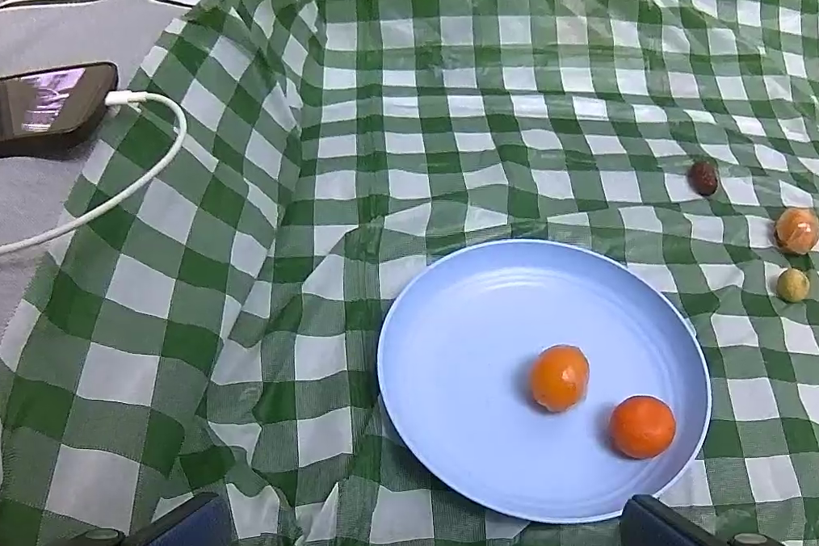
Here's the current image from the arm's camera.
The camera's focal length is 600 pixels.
For the blue plate, the width is 7.8in.
The camera sees the phone at a depth of 10.0in.
